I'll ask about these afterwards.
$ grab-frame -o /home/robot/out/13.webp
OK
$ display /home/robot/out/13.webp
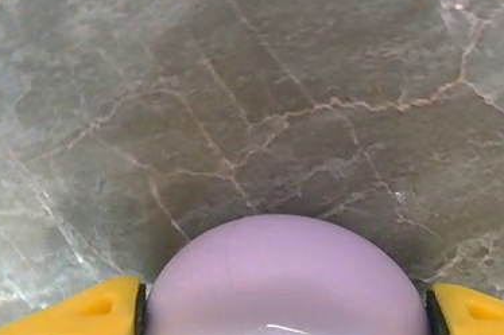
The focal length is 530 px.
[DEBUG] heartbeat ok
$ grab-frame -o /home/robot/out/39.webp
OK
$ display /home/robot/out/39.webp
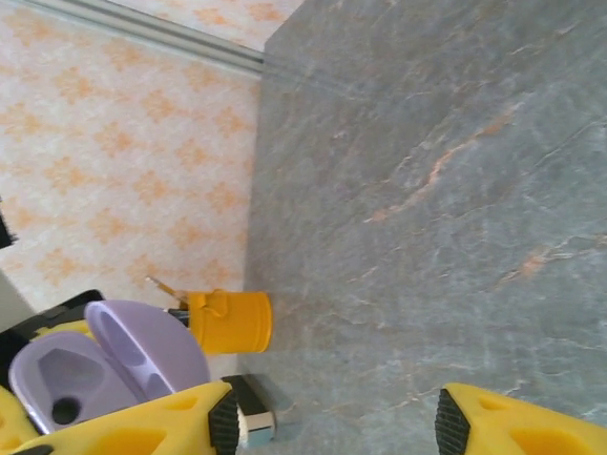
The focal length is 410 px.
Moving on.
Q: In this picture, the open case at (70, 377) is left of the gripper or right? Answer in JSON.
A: {"estimate": "left"}
